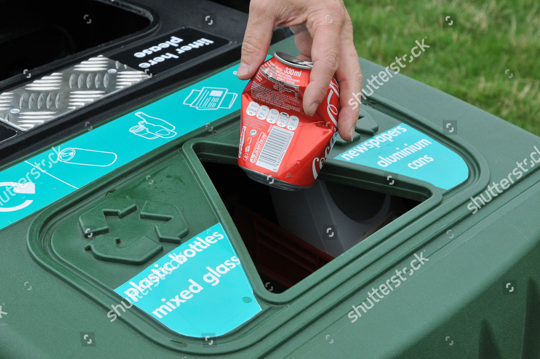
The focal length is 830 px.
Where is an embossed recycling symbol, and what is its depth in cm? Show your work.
Position in the image: (130, 230)
Edges: (83, 233), (187, 225)
Size in the image = sqrt((187 - 83)^2 + (233 - 225)^2) = 104 px
Physical size: about 8.8 cm
Depth = focal length * physical size / size in the image = 830 * 8.8 / 104 = 70.2 cm
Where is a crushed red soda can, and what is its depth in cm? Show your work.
Position in the image: (286, 125)
Edges: (284, 189), (286, 53)
Size in the image = sqrt((286 - 284)^2 + (189 - 53)^2) = 136 px
Physical size: about 12.0 cm
Depth = focal length * physical size / size in the image = 830 * 12.0 / 136 = 73.2 cm
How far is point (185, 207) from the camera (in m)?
0.732
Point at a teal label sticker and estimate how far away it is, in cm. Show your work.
Position in the image: (195, 287)
Edges: (115, 291), (250, 285)
Size in the image = sqrt((250 - 115)^2 + (291 - 285)^2) = 135 px
Physical size: about 10.8 cm
Depth = focal length * physical size / size in the image = 830 * 10.8 / 135 = 66.4 cm
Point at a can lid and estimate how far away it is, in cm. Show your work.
Position in the image: (292, 60)
Edges: (274, 54), (311, 67)
Size in the image = sqrt((311 - 274)^2 + (67 - 54)^2) = 39 px
Physical size: about 3.5 cm
Depth = focal length * physical size / size in the image = 830 * 3.5 / 39 = 74.5 cm
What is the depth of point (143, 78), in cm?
87.6
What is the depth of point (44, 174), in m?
0.753
